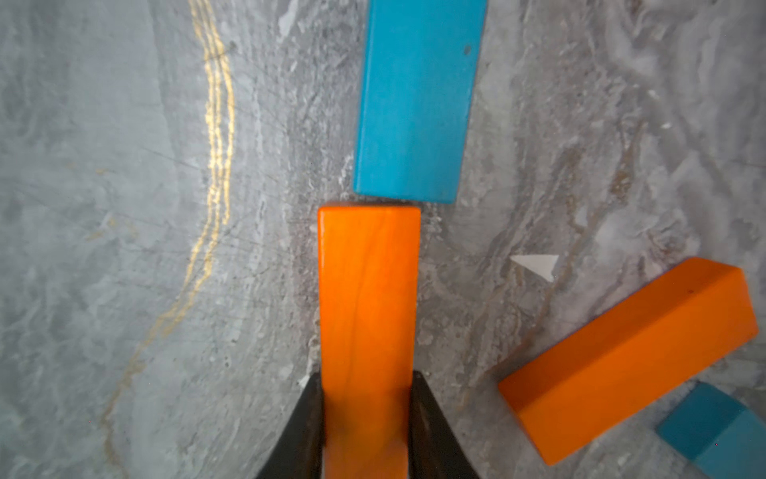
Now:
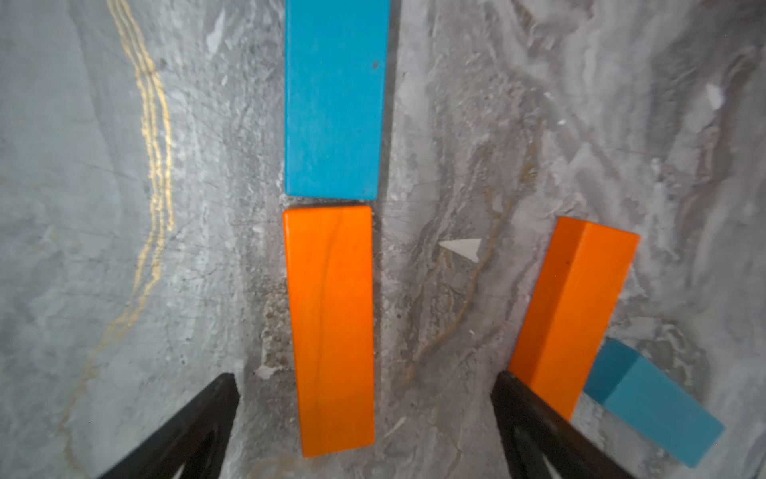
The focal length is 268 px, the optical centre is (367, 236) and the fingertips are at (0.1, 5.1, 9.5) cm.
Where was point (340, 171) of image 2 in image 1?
[417, 169]
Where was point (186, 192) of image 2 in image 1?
[244, 184]
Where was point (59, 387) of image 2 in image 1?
[104, 378]
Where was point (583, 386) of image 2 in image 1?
[658, 432]
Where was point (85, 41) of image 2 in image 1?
[157, 21]
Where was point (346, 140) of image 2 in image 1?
[426, 134]
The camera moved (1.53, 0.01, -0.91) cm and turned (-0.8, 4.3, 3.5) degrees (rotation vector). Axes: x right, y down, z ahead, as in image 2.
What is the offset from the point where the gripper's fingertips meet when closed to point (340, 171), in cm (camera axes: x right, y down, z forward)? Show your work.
Match in image 1: (417, 169)
Lens distortion: small
With the camera's turn undone = (417, 169) rotated by (0.8, -4.3, -3.5) degrees = (392, 163)
Parallax in x = 392 − 340 = 52 px
Pixels from centre = 392 − 367 = 25 px
Depth = (focal length × move right − pixels from centre × move ahead) ÷ parallax = (268 × 1.53 − 25 × (-0.91)) ÷ 52 = (410.04 − (-22.75)) ÷ 52 = 432.79 ÷ 52 = 8.3 cm
Right of the camera = (x − centre x) × depth ÷ focal length = (340 − 367) × 8.3 ÷ 268 = -0.8 cm
Down from the camera = (y − centre y) × depth ÷ focal length = (171 − 236) × 8.3 ÷ 268 = -2.0 cm
From the fingertips = (right, down, depth) − fingertips = (-0.8, -2.0, 8.3) − (0.1, 5.1, 9.5) = (-0.9, -7.1, -1.2) cm
Between the fingers? no
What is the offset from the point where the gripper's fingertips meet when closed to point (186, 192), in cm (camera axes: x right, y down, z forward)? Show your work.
Match in image 1: (244, 184)
Lens distortion: small
With the camera's turn undone = (244, 184) rotated by (0.8, -4.3, -3.5) degrees = (215, 187)
Parallax in x = 215 − 186 = 29 px
Pixels from centre = 215 − 367 = -152 px
Depth = (focal length × move right − pixels from centre × move ahead) ÷ parallax = (268 × 1.53 − (-152) × (-0.91)) ÷ 29 = (410.04 − 138.32) ÷ 29 = 271.72 ÷ 29 = 9.4 cm
Right of the camera = (x − centre x) × depth ÷ focal length = (186 − 367) × 9.4 ÷ 268 = -6.3 cm
Down from the camera = (y − centre y) × depth ÷ focal length = (192 − 236) × 9.4 ÷ 268 = -1.5 cm
From the fingertips = (right, down, depth) − fingertips = (-6.3, -1.5, 9.4) − (0.1, 5.1, 9.5) = (-6.4, -6.6, -0.1) cm
Between the fingers? no
